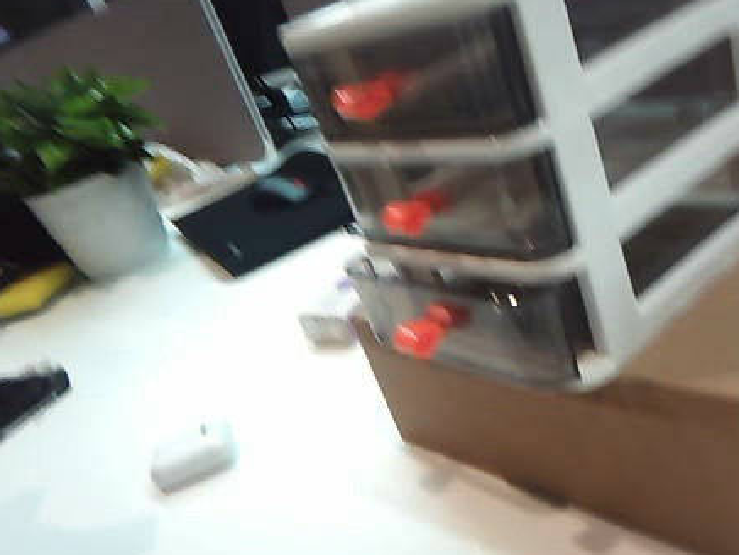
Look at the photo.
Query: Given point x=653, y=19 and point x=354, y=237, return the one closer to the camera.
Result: Point x=653, y=19.
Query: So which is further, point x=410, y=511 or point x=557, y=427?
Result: Point x=410, y=511 is the more distant one.
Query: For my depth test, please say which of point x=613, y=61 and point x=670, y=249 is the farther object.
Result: That's point x=670, y=249.
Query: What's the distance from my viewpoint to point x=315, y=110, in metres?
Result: That's 0.345m.
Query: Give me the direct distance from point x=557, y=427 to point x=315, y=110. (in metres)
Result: Looks like 0.177m.
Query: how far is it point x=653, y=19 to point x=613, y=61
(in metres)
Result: Approximately 0.033m.
